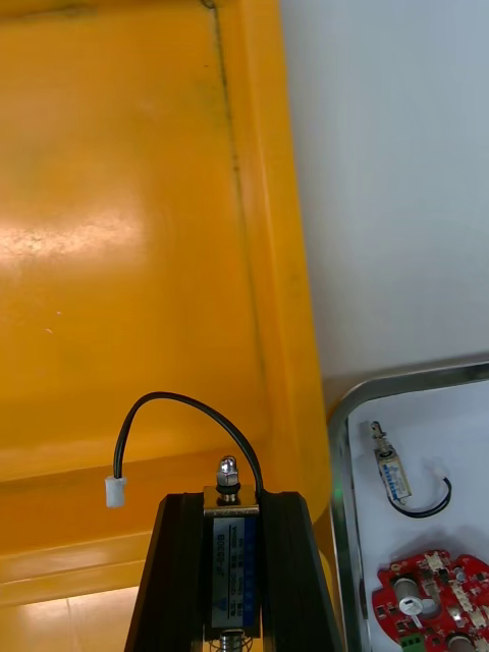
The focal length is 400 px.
Estimate how far from the lens the point at (x=332, y=300) is.
25.4 centimetres
Q: distance between the point at (x=275, y=51) and the point at (x=352, y=439)?
22.7 centimetres
Say the depth of the point at (x=315, y=236).
24.8 centimetres
quick check: the point at (x=205, y=111) or the point at (x=275, y=51) closer to cam?
The point at (x=275, y=51)
From the camera, how far is the point at (x=434, y=531)?
28.0 centimetres
Farther one, the point at (x=352, y=439) or the point at (x=235, y=33)?
The point at (x=352, y=439)
